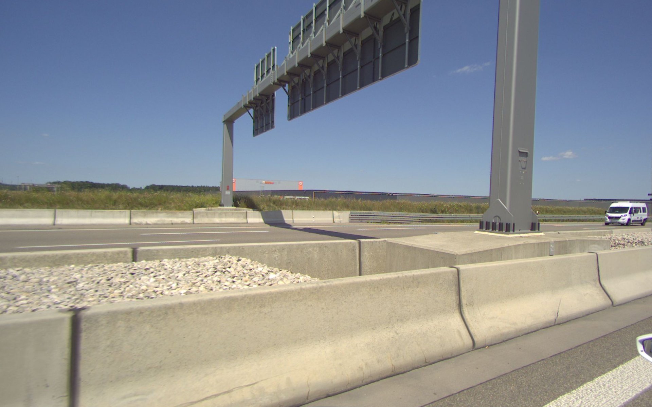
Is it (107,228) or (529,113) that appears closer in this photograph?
(529,113)

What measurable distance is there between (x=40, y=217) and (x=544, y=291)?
2254cm

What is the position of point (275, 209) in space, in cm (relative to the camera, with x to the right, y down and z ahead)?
(-390, 23, 2457)

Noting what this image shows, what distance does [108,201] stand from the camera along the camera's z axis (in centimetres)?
2193

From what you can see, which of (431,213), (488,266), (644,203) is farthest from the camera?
(644,203)

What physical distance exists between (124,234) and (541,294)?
1444cm

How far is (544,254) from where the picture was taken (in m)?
4.86

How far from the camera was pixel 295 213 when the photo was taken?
25.3 metres

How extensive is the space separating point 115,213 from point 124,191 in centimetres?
405

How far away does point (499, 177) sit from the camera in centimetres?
608

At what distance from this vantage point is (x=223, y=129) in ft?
80.8

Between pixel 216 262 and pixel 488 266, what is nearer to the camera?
pixel 216 262

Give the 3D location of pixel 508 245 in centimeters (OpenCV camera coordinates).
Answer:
(280, 59, 518)

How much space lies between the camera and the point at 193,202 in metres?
24.3

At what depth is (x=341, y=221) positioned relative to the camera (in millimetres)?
26045

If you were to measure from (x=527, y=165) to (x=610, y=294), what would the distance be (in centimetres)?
246

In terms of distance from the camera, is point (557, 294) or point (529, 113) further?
point (529, 113)

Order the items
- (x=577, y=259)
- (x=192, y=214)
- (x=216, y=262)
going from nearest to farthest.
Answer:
(x=216, y=262)
(x=577, y=259)
(x=192, y=214)

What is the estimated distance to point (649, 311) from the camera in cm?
486

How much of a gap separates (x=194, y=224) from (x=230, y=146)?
291 inches

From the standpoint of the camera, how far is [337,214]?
27.1 metres

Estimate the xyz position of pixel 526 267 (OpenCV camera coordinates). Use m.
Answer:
(2.71, 0.81, 4.59)

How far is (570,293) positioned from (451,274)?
2.65 metres
